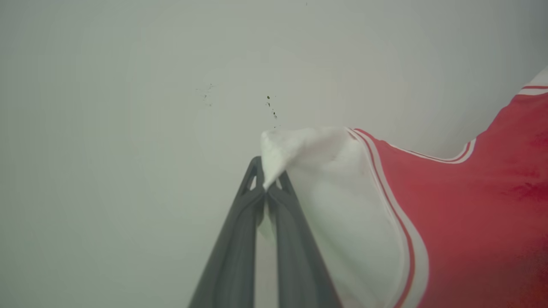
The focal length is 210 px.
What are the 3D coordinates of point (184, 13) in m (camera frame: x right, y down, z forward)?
(-0.128, -0.198, 0.302)

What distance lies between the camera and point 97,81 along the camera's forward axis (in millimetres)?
285

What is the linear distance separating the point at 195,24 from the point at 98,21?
13.4 cm

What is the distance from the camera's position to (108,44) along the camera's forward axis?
287 mm

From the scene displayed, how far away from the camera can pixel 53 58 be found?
0.274 m

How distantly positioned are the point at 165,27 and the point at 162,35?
0.013 m

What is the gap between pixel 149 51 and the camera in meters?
0.299

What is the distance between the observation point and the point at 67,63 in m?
0.278

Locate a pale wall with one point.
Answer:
[128, 107]

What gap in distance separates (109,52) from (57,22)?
81 mm

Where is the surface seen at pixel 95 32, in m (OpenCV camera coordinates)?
(-0.247, -0.161, 0.282)

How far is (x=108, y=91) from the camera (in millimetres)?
289

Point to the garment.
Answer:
[471, 214]

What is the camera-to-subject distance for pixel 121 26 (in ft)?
0.945

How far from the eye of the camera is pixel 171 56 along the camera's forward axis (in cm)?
30.9

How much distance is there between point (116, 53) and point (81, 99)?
0.079 m
